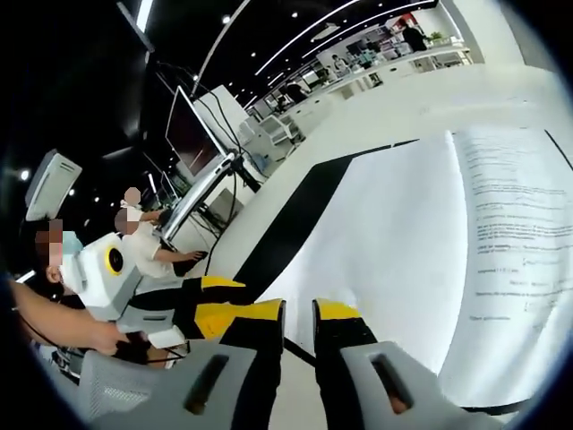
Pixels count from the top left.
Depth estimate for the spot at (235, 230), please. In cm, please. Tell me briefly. Maybe 43.1 centimetres.
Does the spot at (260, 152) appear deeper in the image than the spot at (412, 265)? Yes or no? Yes
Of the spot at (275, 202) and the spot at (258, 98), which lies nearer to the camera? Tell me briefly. That's the spot at (275, 202).
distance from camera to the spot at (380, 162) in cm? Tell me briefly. Approximately 25.4 centimetres.
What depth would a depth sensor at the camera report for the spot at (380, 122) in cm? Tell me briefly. The spot at (380, 122) sits about 37.3 centimetres away.
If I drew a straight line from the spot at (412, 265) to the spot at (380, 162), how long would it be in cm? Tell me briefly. Around 18.3 centimetres.
